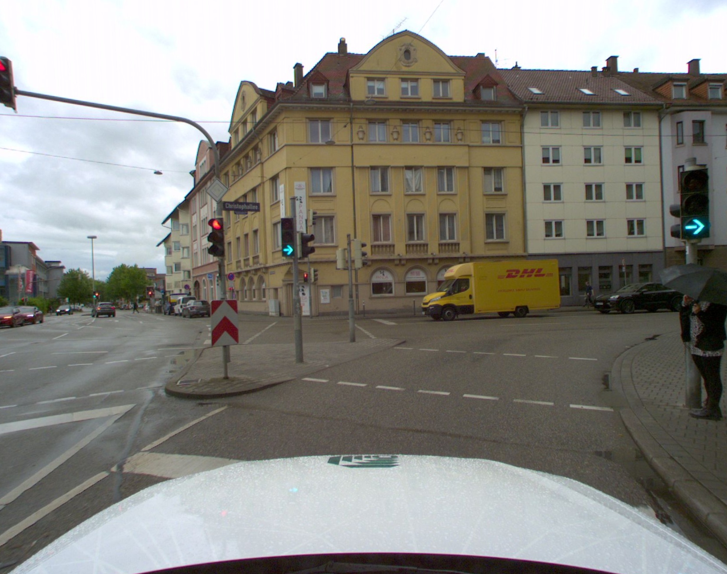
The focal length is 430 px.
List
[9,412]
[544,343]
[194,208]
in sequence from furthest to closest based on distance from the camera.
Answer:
[194,208], [544,343], [9,412]

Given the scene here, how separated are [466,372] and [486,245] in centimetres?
2334

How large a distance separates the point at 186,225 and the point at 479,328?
165 ft

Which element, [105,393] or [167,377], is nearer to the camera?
[105,393]

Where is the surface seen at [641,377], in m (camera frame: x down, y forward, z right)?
(1.49, 7.23, 4.65)

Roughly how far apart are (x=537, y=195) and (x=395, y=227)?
10.5 meters

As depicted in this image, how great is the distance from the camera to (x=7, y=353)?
12.5 metres

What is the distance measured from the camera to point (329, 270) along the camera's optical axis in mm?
28374

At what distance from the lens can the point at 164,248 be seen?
67.2 meters

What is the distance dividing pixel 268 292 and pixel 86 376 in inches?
917

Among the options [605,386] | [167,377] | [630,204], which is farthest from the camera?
[630,204]

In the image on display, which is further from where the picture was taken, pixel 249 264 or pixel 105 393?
pixel 249 264

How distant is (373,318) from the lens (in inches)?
963

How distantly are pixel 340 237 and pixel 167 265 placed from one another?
159ft

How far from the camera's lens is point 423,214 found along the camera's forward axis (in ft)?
95.5

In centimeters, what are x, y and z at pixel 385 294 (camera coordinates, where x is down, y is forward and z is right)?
(55, 2919, 147)

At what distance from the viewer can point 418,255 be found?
94.5 ft

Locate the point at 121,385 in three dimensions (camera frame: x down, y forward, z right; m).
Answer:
(1.71, 7.43, -4.24)

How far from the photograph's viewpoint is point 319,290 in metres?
28.3

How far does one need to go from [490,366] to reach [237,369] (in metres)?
4.98

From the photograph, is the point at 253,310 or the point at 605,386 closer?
the point at 605,386

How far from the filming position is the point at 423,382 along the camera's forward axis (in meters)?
7.17

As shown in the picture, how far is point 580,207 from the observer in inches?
1208
